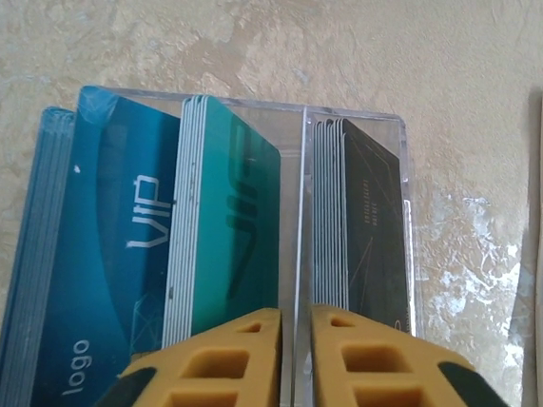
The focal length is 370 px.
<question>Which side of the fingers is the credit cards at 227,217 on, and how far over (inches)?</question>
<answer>0.7 in left to line up with the credit cards at 227,217.</answer>
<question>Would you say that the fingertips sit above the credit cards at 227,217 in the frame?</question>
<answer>No.</answer>
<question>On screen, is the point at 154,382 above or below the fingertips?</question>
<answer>The point at 154,382 appears below the fingertips in the picture.</answer>
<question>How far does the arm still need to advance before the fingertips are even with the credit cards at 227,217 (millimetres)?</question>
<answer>The credit cards at 227,217: 23 mm.</answer>
